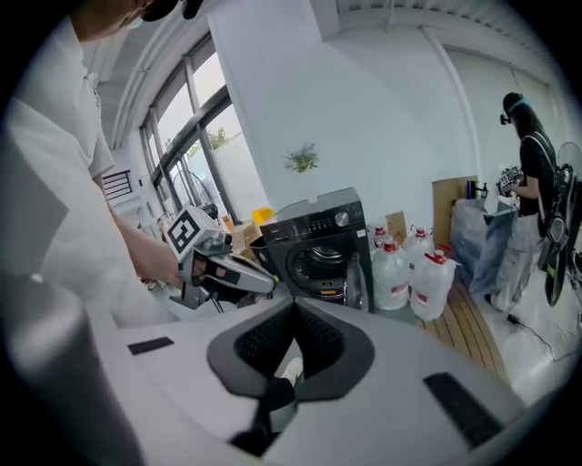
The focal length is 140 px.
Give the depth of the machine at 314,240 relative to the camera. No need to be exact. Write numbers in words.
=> Seventy-one centimetres
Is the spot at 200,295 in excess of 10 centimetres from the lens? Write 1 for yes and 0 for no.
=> 1
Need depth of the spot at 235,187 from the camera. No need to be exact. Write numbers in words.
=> One hundred ninety-eight centimetres
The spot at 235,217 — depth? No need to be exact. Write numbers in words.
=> Two hundred twenty-one centimetres
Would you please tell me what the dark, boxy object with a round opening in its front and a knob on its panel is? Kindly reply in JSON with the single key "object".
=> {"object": "washing machine"}
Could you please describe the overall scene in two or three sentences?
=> This is a bright indoor space with white walls and tall windows, seen through a wide-angle lens with dark gripper parts at the bottom. A person in white on the left holds a gripper-like device with a black-and-white marker, near a dark front-loading appliance and some large translucent jugs. On the right, another person in a dark top and light trousers stands wearing a headset and a backpack-like rig.
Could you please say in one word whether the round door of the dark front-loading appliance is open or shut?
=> Open
